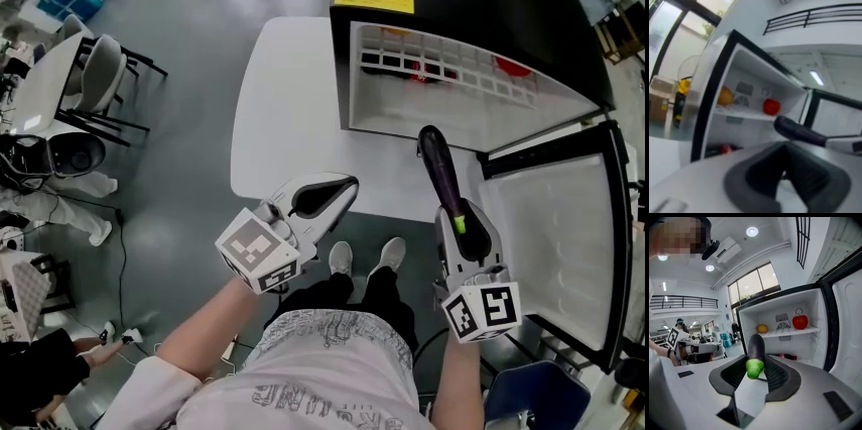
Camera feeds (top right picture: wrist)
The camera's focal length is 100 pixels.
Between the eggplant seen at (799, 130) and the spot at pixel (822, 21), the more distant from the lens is the spot at pixel (822, 21).
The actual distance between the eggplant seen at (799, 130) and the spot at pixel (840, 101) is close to 30.7 centimetres.
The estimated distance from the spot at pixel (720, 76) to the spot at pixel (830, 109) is 42.5 centimetres.
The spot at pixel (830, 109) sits 37.3 centimetres from the camera.
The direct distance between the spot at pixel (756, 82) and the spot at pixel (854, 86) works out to 411.0 centimetres.
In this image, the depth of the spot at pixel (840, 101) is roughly 35.1 centimetres.
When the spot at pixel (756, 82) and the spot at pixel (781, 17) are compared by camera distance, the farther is the spot at pixel (781, 17).
